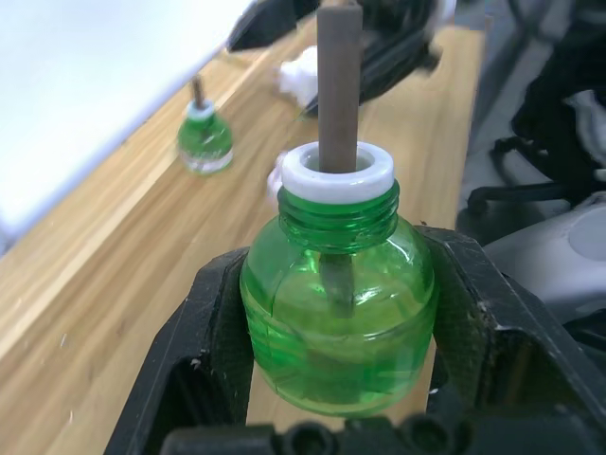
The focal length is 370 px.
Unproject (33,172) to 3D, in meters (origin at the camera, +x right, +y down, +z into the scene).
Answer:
(-0.183, -0.037, 0.251)

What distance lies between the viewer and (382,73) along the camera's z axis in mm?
180

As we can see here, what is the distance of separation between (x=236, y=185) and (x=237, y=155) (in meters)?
0.035

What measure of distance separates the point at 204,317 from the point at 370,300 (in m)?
0.032

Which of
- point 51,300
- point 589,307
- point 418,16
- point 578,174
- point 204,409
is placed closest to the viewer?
point 204,409

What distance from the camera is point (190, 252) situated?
0.258 m

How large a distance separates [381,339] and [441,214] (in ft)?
0.784

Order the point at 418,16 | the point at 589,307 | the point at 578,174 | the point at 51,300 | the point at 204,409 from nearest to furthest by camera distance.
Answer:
the point at 204,409 < the point at 418,16 < the point at 51,300 < the point at 589,307 < the point at 578,174

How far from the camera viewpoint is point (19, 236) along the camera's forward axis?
25.7 cm

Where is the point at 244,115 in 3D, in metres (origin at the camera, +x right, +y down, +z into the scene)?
(-0.054, -0.106, 0.353)

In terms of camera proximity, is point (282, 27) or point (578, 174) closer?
point (282, 27)

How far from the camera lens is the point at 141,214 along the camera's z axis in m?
0.274

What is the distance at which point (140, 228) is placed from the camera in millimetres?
266

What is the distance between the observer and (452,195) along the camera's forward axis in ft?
0.996

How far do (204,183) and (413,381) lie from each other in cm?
24.5

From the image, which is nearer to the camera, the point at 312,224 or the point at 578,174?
the point at 312,224

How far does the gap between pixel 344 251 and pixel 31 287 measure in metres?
0.242

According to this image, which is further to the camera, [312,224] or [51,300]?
[51,300]

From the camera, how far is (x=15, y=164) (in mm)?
237

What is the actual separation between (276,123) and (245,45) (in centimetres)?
14.2

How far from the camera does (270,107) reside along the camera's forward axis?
1.189 ft

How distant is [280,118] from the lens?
0.354 m

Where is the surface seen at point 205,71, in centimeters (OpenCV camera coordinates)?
(-10.3, -16.7, 39.8)
